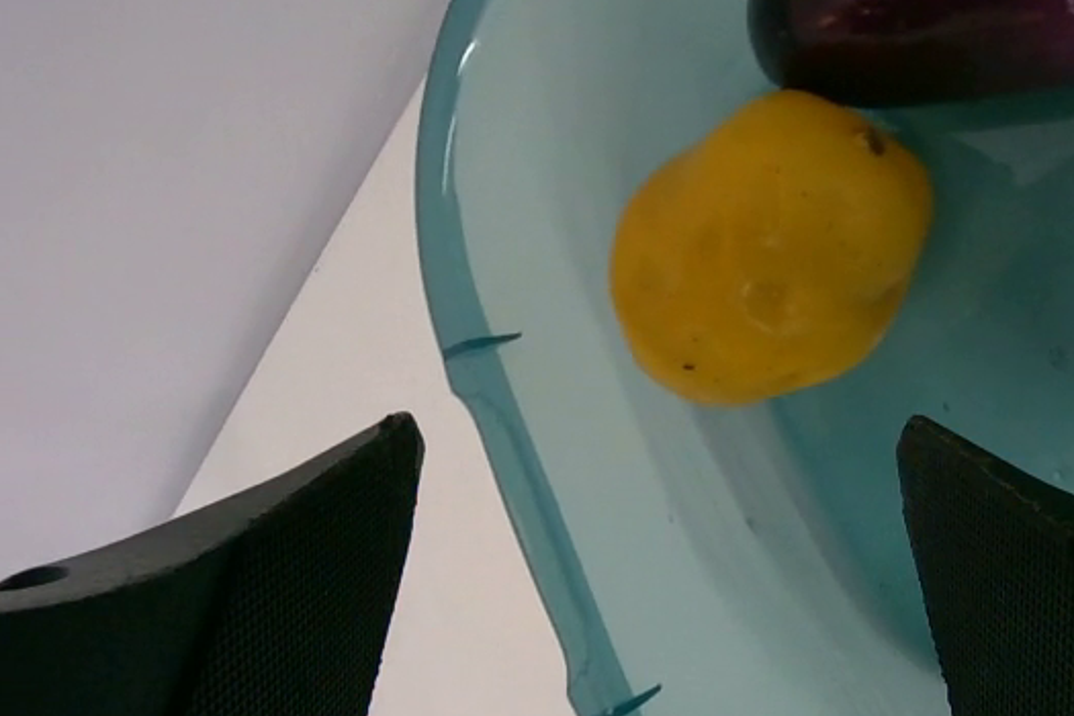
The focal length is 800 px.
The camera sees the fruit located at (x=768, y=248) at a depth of 6.5 inches.
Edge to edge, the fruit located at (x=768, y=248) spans 3.0 inches.
